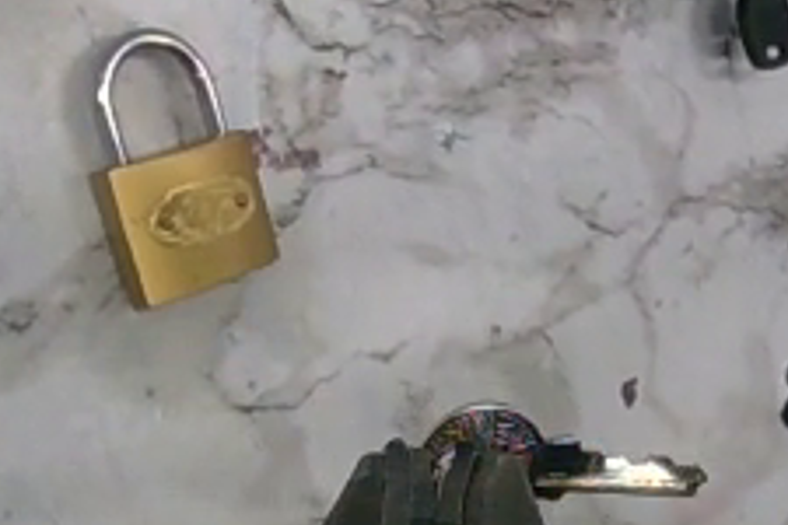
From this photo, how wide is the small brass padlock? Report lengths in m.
approx. 0.038 metres
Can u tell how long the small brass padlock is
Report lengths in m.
approx. 0.057 metres
